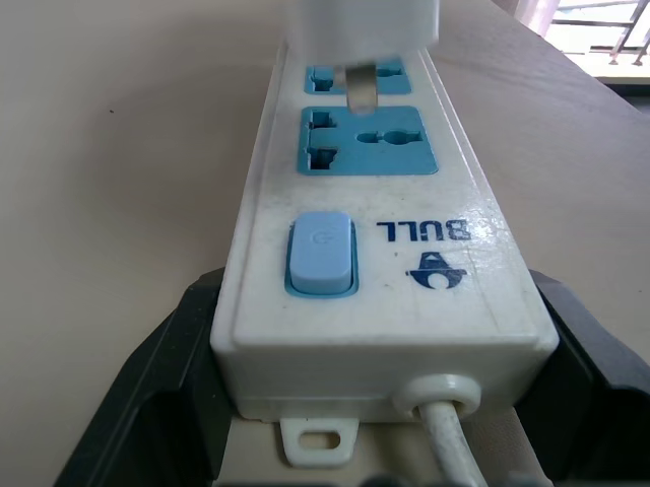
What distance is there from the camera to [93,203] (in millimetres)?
134

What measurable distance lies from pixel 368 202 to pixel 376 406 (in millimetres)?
43

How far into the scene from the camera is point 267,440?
0.279 feet

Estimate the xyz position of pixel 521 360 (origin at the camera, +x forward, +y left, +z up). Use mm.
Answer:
(68, -34, -20)

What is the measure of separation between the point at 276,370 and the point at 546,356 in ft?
0.152

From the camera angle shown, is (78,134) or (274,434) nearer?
(274,434)

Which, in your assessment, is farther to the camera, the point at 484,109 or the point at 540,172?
the point at 484,109

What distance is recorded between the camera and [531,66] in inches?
9.71

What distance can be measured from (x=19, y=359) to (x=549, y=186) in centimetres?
18.4

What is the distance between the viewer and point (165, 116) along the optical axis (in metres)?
0.177

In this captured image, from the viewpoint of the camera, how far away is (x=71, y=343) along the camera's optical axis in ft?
0.321

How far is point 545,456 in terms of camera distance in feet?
0.235

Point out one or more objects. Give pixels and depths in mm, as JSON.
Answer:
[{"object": "white charger", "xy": [361, 24], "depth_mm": 63}, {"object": "blue switch", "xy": [322, 253], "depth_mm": 75}]

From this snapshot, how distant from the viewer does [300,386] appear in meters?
0.075

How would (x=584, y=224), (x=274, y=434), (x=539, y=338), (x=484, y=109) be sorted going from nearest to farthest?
(x=539, y=338) → (x=274, y=434) → (x=584, y=224) → (x=484, y=109)

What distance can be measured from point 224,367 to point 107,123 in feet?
0.481

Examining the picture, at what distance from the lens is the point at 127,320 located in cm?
10.3

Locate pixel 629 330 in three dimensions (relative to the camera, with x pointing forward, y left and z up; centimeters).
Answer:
(11.0, -8.5, -2.4)
